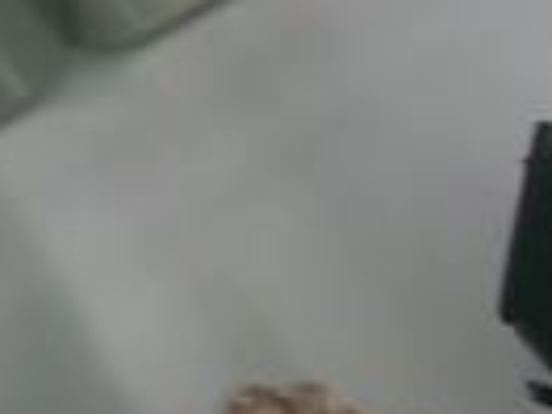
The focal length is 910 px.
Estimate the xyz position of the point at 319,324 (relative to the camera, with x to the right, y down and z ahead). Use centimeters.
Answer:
(0.6, 1.8, 15.0)

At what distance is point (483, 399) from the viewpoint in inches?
5.78

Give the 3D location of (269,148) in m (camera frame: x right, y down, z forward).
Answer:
(-0.002, -0.010, 0.164)

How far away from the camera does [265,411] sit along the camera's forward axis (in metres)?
0.143

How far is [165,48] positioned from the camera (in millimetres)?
172

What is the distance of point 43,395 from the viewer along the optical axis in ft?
0.463

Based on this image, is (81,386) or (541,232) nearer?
(541,232)

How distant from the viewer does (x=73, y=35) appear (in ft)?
0.513

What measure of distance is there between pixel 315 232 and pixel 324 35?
4.1 cm

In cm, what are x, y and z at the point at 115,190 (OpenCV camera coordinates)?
(-2.8, -0.3, 15.8)

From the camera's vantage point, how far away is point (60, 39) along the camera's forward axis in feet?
0.509

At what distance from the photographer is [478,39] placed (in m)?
0.177

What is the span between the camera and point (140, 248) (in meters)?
0.153

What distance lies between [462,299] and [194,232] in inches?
1.69

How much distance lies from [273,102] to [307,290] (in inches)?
1.43

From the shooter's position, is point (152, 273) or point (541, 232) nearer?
point (541, 232)

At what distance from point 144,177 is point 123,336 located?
2.9 centimetres

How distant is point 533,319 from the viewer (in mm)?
98

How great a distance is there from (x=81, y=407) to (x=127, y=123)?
5.2 cm

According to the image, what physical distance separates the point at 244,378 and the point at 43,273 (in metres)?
0.037
